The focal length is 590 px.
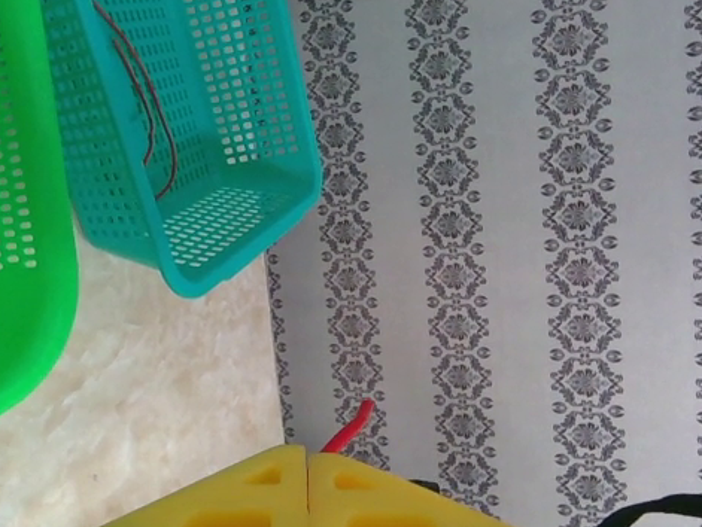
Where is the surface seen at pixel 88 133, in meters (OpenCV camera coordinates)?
(-0.173, -0.086, 0.373)

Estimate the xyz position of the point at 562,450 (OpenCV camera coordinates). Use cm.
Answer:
(23.4, 20.8, 66.8)

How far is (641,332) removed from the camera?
0.622 metres

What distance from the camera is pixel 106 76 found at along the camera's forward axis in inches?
13.26

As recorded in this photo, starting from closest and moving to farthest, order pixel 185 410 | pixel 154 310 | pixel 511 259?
pixel 154 310 → pixel 185 410 → pixel 511 259

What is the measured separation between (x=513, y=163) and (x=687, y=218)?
17.4 cm

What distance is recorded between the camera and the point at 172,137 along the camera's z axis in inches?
20.51

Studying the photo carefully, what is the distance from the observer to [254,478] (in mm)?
79

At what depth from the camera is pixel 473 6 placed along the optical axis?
64.6 centimetres

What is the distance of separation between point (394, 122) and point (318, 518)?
658 mm

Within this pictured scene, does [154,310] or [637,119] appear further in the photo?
[637,119]

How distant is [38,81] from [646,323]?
0.588 m

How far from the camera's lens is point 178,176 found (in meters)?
0.544

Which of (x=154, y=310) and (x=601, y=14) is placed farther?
(x=601, y=14)

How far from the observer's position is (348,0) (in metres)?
0.698

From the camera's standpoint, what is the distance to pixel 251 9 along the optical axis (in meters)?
0.542

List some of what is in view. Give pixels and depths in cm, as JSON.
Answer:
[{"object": "teal basket", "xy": [233, 69], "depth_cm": 56.7}]

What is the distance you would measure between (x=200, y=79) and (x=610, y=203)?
433mm
